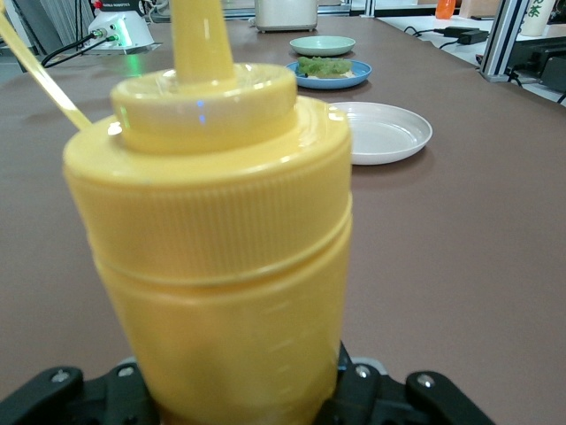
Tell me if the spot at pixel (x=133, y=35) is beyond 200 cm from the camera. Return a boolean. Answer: false
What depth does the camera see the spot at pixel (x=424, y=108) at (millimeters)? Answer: Roughly 615 mm.
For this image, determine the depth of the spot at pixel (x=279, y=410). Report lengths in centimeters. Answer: Estimated at 8.5 cm.
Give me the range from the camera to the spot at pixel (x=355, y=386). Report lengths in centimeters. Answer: Somewhere near 10.5 cm.
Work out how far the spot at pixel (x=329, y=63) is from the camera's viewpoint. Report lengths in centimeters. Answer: Approximately 74.0 cm.
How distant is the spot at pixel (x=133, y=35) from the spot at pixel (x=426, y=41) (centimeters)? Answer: Close to 97.0 cm.
